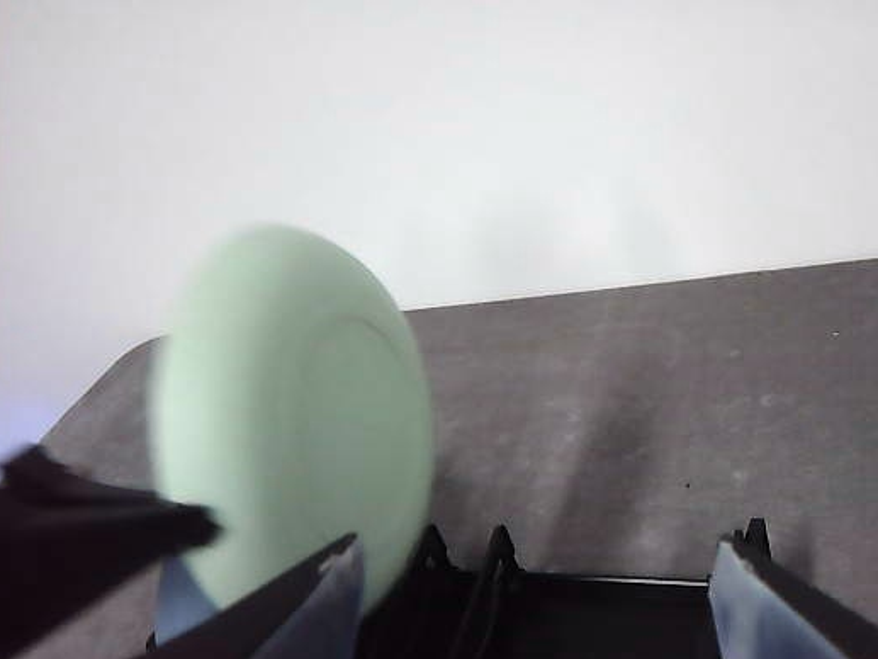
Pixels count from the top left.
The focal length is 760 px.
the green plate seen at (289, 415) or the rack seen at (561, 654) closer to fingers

The green plate.

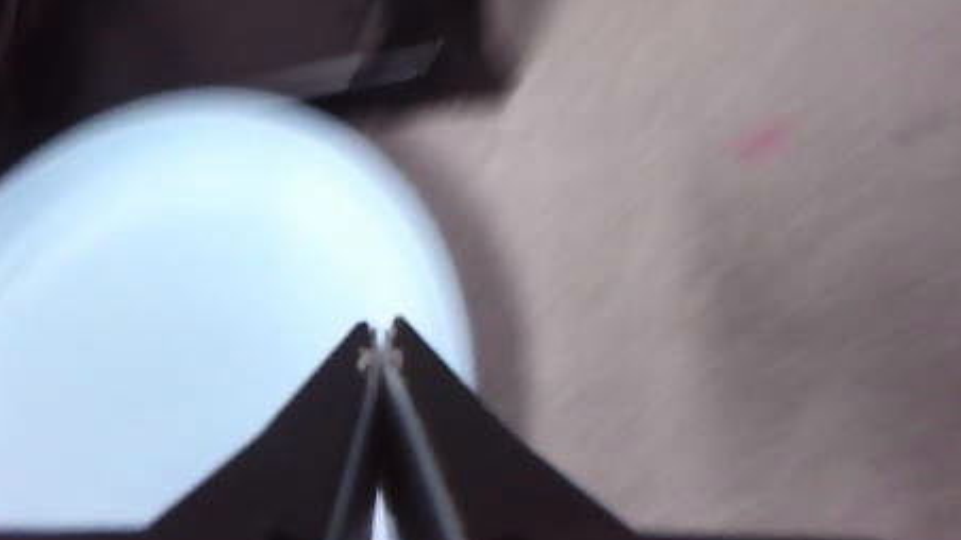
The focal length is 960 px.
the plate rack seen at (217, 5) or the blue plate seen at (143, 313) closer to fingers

The blue plate.

